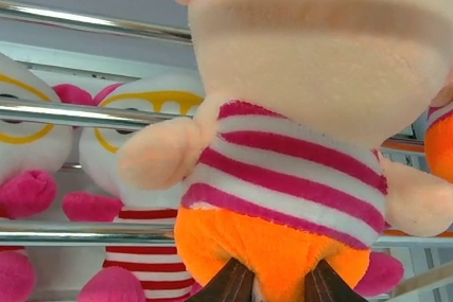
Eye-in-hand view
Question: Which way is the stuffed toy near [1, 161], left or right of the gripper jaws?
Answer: left

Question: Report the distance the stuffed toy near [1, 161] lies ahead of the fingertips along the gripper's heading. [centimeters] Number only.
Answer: 11.1

